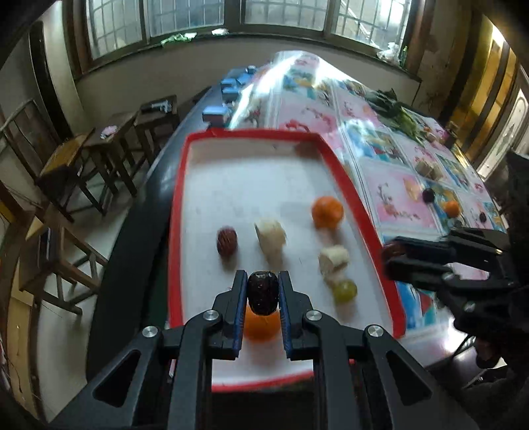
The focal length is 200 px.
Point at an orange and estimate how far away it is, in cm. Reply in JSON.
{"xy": [327, 209], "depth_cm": 20.7}
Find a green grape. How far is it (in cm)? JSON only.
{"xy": [344, 291], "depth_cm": 17.0}
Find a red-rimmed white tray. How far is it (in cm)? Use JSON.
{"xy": [235, 178], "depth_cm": 25.8}
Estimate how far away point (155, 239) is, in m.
0.207
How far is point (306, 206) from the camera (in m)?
0.244
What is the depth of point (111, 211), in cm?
111.2
